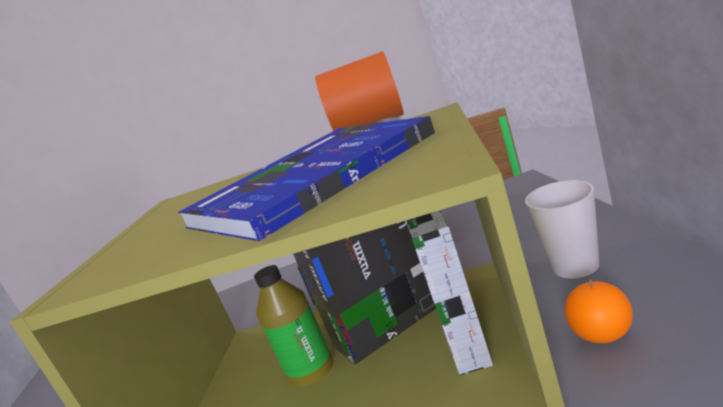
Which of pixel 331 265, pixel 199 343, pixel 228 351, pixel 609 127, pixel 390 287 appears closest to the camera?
pixel 331 265

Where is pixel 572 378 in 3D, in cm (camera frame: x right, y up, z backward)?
(21.1, -17.5, -51.2)

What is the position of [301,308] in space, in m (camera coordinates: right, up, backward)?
(-0.071, -0.124, -0.608)

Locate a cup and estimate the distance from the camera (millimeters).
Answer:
[566,226], 628 millimeters

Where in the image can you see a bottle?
(291, 329)

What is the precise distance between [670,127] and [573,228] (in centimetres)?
37.0

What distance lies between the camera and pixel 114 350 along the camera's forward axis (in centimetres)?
55.1

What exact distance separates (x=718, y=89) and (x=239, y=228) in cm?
69.5

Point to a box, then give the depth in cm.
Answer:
(449, 291), 51.6 cm

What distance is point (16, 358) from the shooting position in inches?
37.10

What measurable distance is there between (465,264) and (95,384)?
20.45 inches

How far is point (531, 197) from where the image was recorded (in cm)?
68.3

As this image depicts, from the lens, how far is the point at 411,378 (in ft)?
1.88

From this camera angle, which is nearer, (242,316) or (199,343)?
(199,343)

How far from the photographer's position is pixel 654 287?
1.948 feet

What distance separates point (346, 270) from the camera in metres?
0.61

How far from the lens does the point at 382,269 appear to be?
633mm

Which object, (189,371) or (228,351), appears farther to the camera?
(228,351)

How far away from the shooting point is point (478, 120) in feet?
6.73

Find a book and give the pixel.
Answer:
[303, 179]

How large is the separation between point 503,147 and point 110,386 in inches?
71.05
